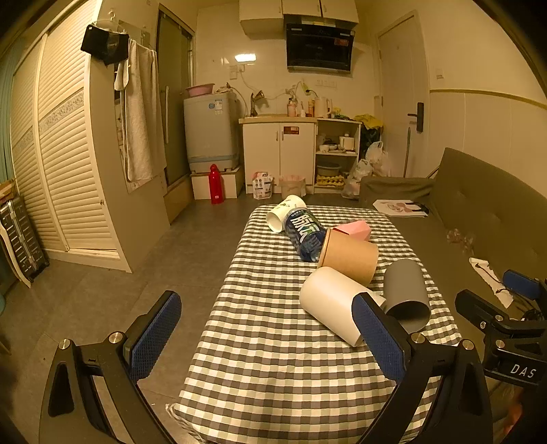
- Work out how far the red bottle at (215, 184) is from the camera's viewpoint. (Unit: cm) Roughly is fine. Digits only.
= 196
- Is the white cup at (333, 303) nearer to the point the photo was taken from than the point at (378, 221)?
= yep
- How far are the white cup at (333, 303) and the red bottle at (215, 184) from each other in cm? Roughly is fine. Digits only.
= 190
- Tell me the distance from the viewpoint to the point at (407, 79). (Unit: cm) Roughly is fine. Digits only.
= 118
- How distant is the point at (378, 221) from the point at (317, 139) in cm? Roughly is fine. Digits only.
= 183
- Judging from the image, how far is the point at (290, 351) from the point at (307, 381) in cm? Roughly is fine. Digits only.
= 5
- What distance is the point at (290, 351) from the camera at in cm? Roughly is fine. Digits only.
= 23
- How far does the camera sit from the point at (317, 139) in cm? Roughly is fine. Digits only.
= 206
